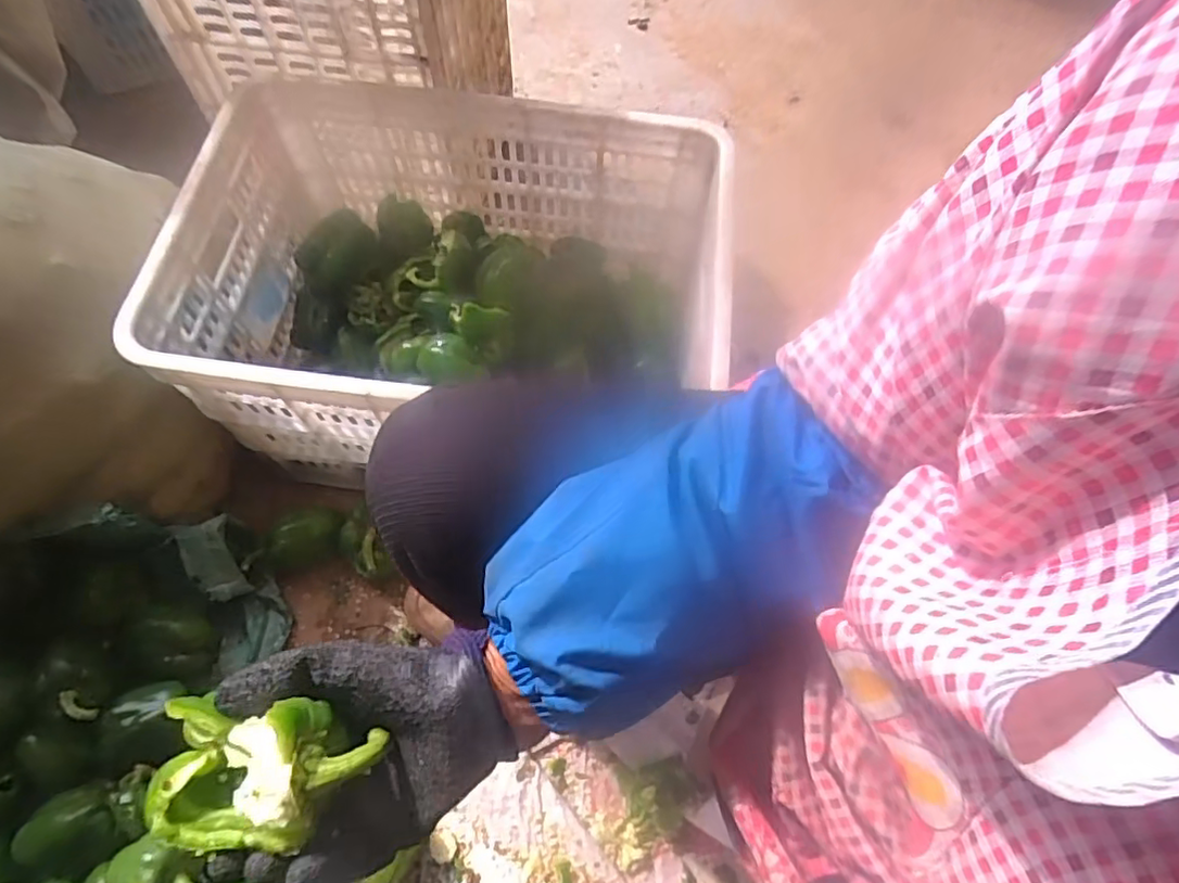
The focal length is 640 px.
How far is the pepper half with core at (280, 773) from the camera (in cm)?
29.0
